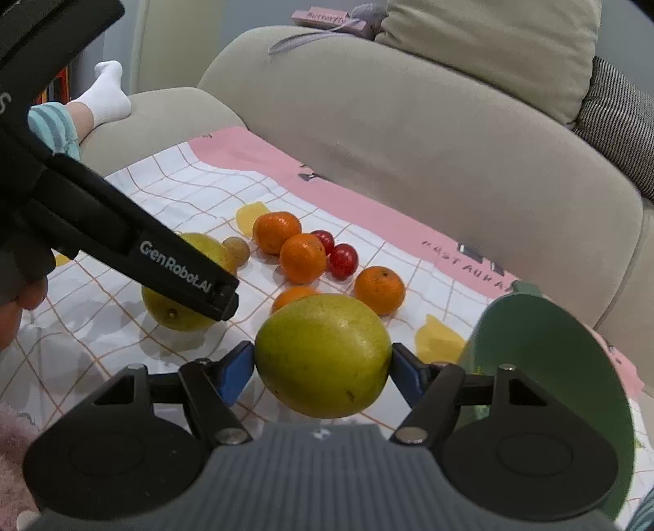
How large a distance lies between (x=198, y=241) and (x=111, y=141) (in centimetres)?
37.1

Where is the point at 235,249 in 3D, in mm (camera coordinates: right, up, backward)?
(-78, 23, -265)

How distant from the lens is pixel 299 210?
37.9 cm

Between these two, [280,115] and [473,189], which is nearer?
[473,189]

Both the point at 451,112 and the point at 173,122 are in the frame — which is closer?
the point at 451,112

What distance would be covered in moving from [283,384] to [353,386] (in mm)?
28

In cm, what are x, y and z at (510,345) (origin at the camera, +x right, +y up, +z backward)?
(16.1, -6.0, -22.4)

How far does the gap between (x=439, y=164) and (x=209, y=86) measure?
545mm

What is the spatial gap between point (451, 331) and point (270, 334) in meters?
0.21

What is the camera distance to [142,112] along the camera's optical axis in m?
0.43

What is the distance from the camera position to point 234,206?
0.35m

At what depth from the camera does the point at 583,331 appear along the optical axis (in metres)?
0.19

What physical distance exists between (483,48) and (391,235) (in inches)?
15.59

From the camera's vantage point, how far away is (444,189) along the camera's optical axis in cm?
43.9

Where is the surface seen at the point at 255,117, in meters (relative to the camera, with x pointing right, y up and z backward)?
(-0.137, 0.321, -0.551)

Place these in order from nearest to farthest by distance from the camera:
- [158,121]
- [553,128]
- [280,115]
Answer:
[553,128] < [158,121] < [280,115]

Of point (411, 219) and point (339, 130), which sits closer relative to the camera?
point (411, 219)

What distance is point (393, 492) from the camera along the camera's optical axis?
0.133 feet

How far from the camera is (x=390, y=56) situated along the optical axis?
440mm

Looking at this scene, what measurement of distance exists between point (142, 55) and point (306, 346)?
2.06 metres

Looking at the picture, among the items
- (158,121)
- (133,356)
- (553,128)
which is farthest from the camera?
(158,121)

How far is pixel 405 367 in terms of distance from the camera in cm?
11.1

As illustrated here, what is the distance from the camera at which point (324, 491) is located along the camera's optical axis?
4.1 centimetres
